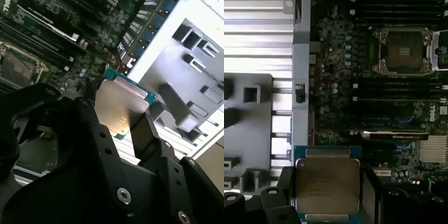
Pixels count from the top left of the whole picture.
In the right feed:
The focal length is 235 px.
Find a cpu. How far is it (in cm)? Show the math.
Position in the image: (326, 188)
Edge pixels: (328, 146), (328, 221)
Size in the image = 221 - 146 = 75 px
Physical size ~ 5.0 cm
Distance from the camera = focal length * physical size / size in the image = 235 * 5.0 / 75 = 15.7 cm
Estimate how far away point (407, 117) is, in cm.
38.6
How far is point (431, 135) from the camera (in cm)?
38.0
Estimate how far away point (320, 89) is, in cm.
37.7
